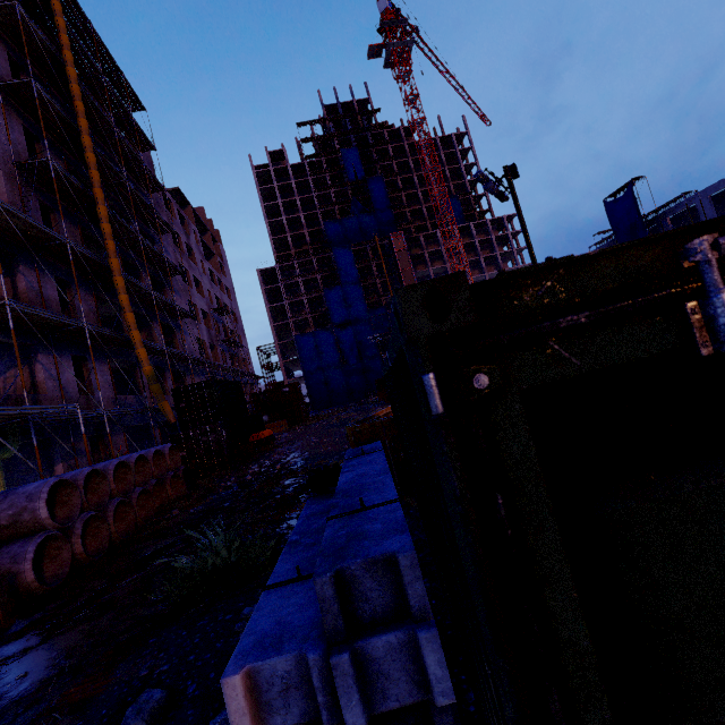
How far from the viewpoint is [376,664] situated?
194 cm

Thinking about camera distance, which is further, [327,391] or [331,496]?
[327,391]

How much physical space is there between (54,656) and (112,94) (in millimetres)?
34554

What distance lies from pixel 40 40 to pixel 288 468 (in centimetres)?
2574

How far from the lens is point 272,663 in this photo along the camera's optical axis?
6.56 feet

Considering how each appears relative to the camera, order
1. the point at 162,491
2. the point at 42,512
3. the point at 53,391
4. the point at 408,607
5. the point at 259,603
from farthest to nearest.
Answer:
the point at 53,391 → the point at 162,491 → the point at 42,512 → the point at 259,603 → the point at 408,607

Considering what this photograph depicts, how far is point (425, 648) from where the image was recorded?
6.21 feet

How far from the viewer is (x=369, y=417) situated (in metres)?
9.36

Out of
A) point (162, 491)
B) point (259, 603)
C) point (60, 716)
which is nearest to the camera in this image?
point (259, 603)

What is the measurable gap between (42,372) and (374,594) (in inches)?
751

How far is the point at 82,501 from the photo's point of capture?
9211 millimetres

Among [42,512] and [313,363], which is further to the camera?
[313,363]

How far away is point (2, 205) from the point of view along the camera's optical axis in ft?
44.0

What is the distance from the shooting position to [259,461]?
64.4 ft

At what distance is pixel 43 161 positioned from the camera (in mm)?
16828

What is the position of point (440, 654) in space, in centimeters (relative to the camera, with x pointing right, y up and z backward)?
(40, -152, -189)

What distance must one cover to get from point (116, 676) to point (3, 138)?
913 inches

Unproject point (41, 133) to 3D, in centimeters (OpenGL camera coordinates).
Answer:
(-1733, 1238, -1956)

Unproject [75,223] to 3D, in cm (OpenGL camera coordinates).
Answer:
(-1629, 787, -2056)

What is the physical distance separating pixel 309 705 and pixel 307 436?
75.1ft

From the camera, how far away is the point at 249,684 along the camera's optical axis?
6.51 feet

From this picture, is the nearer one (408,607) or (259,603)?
(408,607)

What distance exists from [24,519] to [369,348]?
67.6 metres
